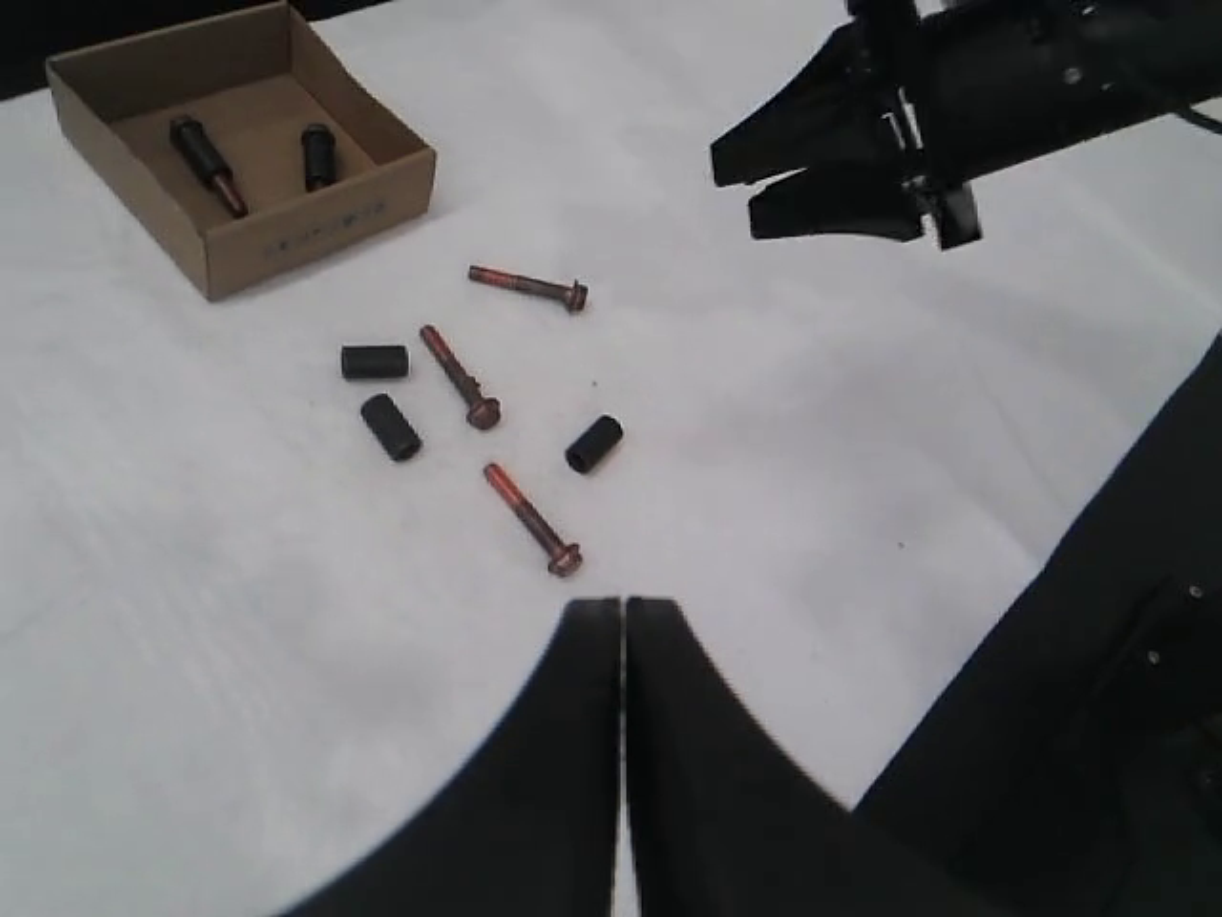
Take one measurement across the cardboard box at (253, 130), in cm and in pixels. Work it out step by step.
True size ≈ 15.1 cm
Edges: (111, 187), (362, 88)
Apparent size = √((362 - 111)² + (187 - 88)²) = 270 px
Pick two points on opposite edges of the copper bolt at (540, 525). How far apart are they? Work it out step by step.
True size ≈ 6.8 cm
Edges: (503, 470), (573, 573)
Apparent size = √((573 - 503)² + (573 - 470)²) = 125 px
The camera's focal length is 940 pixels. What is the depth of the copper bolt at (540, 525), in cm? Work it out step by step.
Depth = focal length · true size / apparent size = 940 · 6.8 / 125 = 51.1 cm
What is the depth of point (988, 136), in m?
0.323
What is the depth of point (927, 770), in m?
0.476
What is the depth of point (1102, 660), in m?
0.547
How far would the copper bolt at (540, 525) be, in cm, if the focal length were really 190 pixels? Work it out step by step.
Depth = focal length · true size / apparent size = 190 · 6.8 / 125 = 10.3 cm
